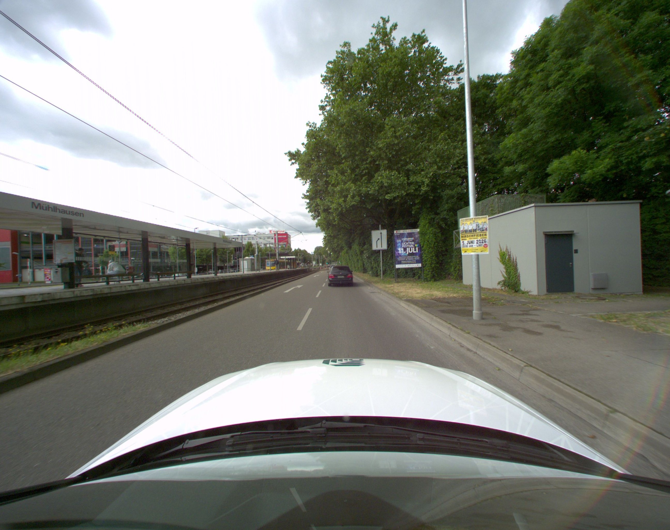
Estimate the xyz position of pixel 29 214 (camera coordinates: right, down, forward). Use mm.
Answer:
(-9099, -1430, 7351)

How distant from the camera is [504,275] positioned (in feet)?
36.7

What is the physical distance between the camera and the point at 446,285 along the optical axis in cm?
1458

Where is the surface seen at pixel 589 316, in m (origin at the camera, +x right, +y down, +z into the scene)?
(5.57, 1.17, 5.58)

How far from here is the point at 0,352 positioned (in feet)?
18.1

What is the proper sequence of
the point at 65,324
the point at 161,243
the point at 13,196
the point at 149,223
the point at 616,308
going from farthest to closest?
1. the point at 161,243
2. the point at 149,223
3. the point at 65,324
4. the point at 13,196
5. the point at 616,308

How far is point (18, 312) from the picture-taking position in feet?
23.1

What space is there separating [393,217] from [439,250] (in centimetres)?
615

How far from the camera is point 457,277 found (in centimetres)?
1665

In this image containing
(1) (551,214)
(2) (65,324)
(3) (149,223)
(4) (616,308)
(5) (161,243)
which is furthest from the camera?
(5) (161,243)

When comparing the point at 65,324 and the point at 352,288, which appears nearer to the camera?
the point at 65,324

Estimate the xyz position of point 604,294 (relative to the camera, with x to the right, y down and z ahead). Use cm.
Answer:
(945, 110, 895)

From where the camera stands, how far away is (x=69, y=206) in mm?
8220

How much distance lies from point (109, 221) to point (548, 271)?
16755 mm

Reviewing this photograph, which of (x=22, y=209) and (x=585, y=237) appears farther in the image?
(x=585, y=237)

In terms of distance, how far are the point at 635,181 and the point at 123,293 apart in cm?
2093

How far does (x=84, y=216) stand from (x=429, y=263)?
17530 mm

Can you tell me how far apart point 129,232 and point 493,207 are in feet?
56.9

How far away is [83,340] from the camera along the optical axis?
197 inches

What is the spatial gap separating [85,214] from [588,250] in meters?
18.3

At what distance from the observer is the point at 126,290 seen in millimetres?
9755

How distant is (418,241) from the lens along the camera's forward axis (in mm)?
17591

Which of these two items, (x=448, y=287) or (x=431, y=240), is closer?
(x=448, y=287)
